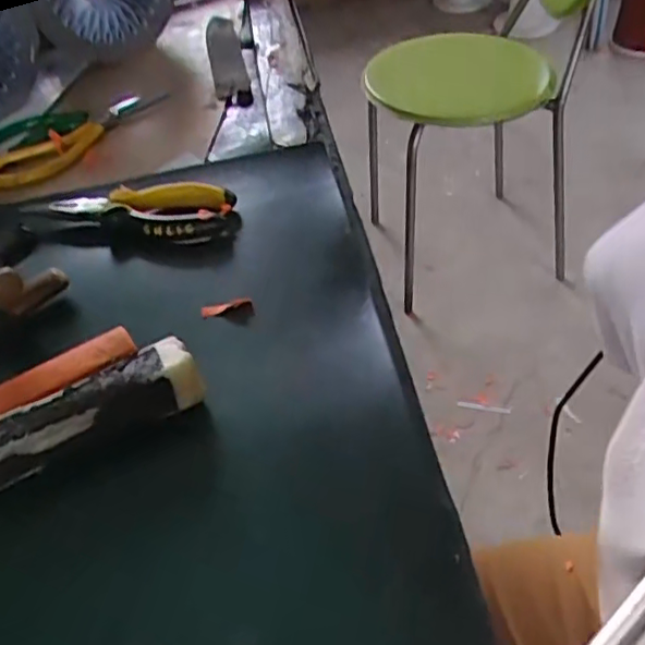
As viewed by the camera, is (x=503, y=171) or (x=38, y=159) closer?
(x=38, y=159)

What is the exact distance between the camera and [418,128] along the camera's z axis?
1301 mm

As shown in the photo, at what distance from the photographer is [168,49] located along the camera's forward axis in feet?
2.396

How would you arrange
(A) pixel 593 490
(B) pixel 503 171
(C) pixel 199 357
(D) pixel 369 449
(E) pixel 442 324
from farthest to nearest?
(B) pixel 503 171 > (E) pixel 442 324 > (A) pixel 593 490 > (C) pixel 199 357 > (D) pixel 369 449

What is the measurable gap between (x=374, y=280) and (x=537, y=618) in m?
0.261

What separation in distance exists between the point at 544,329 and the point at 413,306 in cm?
31.5

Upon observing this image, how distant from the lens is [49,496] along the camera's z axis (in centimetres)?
33.5

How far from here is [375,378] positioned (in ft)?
1.206

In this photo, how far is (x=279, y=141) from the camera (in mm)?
578

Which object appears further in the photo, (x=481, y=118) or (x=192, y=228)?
(x=481, y=118)

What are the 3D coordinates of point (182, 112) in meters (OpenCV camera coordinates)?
(-0.130, -0.195, 0.632)

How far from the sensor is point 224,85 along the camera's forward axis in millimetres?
638

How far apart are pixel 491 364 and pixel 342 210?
1.010 m

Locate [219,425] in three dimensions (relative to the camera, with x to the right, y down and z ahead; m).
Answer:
(-0.055, 0.055, 0.362)

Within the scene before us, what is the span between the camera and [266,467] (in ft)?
1.145

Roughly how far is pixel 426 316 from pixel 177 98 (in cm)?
107.8

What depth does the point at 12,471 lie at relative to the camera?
12.94 inches

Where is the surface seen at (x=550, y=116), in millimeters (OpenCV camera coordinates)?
(458, -414, 1366)

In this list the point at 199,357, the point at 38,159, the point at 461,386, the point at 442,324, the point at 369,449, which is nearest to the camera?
the point at 369,449

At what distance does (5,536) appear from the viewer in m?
0.328

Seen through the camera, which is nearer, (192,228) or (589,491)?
(192,228)

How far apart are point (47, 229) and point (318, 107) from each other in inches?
10.17

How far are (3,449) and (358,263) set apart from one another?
24.0cm
